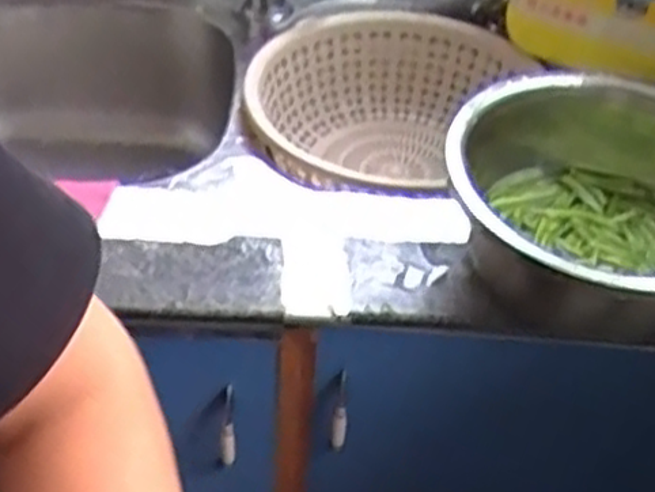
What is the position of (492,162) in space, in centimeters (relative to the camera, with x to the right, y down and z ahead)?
(15.0, -7.6, 82.3)

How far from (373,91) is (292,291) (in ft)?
1.193

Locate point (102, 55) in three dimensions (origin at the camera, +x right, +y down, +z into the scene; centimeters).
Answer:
(-24.9, -21.2, 101.8)

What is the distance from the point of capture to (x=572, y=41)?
783 mm

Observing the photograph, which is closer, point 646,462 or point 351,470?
point 646,462

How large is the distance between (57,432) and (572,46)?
1.940ft

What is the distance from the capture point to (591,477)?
2.743 ft

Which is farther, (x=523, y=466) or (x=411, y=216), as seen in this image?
(x=523, y=466)

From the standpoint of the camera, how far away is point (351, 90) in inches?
38.33

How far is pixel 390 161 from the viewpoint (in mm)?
932

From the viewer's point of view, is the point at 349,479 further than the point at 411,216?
Yes

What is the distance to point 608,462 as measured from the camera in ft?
2.697

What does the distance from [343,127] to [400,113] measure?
6.6 centimetres

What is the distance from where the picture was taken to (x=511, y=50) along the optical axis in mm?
887

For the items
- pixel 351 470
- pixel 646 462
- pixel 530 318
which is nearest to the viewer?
pixel 530 318

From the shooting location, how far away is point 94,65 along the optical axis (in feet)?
3.357

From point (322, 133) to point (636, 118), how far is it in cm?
33.9

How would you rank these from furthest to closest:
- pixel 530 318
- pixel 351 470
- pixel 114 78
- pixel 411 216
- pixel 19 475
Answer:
pixel 114 78 > pixel 351 470 > pixel 411 216 > pixel 530 318 > pixel 19 475

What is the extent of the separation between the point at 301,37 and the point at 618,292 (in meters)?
0.486

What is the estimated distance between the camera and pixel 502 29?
90.2 centimetres

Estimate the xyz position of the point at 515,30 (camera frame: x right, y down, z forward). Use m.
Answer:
(0.183, -0.209, 0.874)

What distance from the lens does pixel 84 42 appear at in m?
1.015

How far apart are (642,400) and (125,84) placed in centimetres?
63.6
